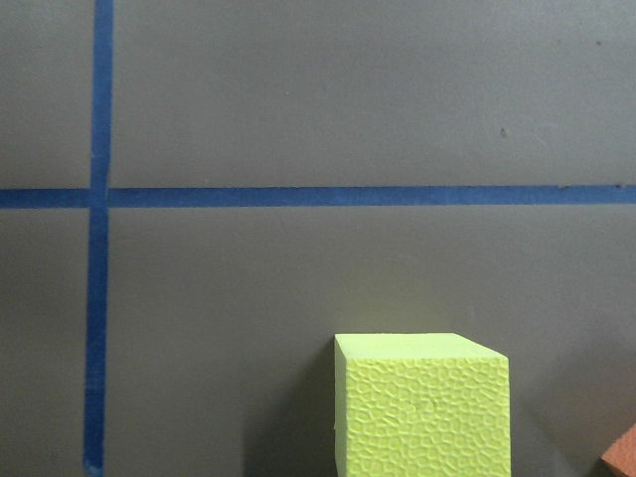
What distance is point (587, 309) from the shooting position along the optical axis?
235 mm

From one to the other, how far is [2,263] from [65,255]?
1.20 inches

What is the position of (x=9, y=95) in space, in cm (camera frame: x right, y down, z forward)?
(-15.5, -7.3, 23.1)

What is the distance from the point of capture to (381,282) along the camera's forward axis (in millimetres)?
232

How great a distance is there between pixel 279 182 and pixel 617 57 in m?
0.19

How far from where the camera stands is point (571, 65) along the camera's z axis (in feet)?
0.80

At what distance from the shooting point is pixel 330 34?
239 mm

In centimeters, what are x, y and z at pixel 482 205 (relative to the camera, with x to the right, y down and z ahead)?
(8.4, -1.8, 23.6)

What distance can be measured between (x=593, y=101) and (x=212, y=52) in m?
0.20

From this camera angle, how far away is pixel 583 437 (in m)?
0.23

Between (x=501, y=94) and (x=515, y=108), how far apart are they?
1.0cm

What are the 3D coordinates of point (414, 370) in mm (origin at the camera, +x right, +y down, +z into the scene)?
(35, 47, 169)

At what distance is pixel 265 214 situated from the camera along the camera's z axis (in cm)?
23.2

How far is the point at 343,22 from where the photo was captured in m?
0.24

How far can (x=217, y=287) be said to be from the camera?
0.23 meters

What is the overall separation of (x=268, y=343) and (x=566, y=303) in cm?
15.2

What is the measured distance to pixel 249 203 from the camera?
23.2cm

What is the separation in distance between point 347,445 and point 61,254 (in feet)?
0.54
